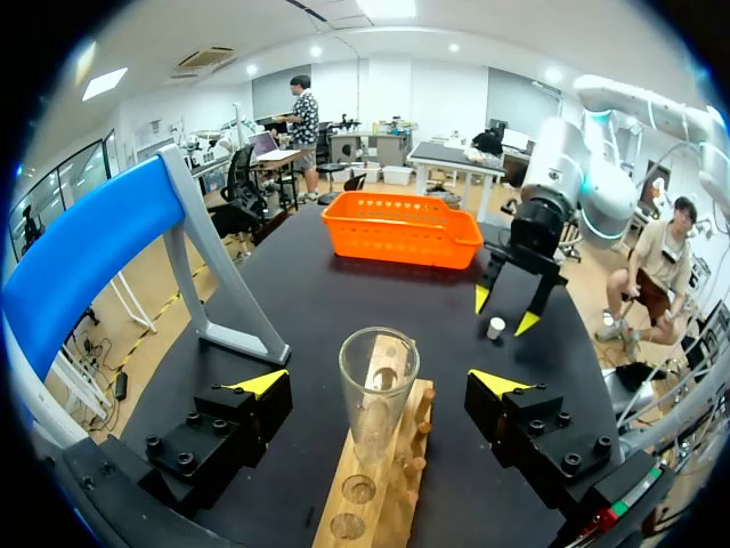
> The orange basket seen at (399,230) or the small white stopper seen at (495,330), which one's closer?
That would be the small white stopper.
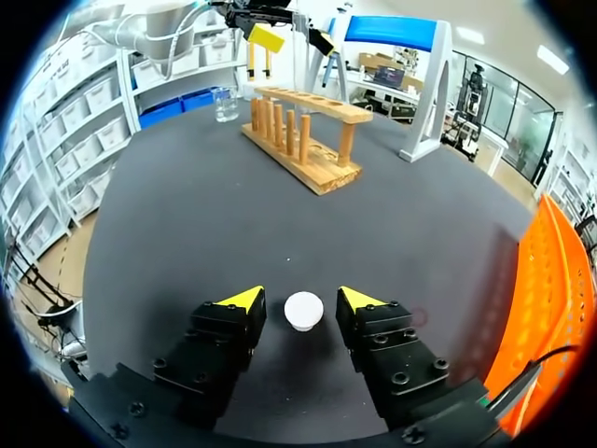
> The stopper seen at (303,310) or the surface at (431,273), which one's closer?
That would be the stopper seen at (303,310).
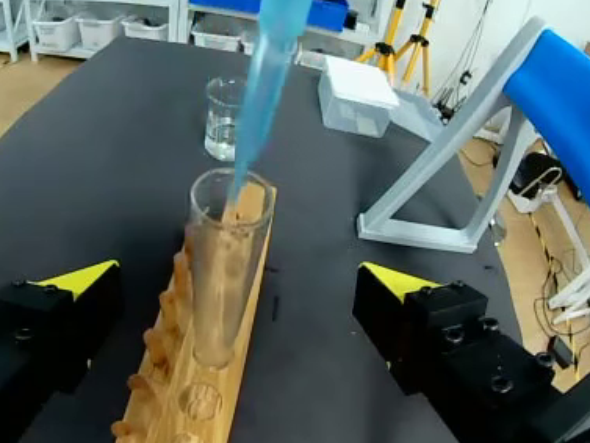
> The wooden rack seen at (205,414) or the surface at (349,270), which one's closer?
That would be the wooden rack seen at (205,414).
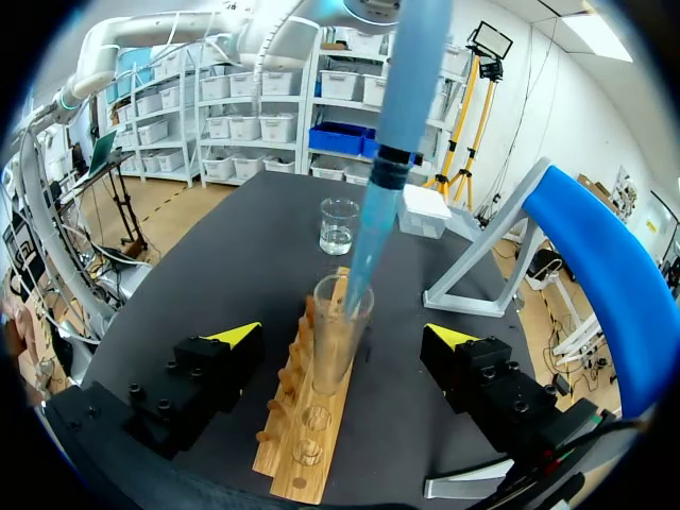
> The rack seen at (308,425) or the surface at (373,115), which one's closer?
That would be the rack seen at (308,425).
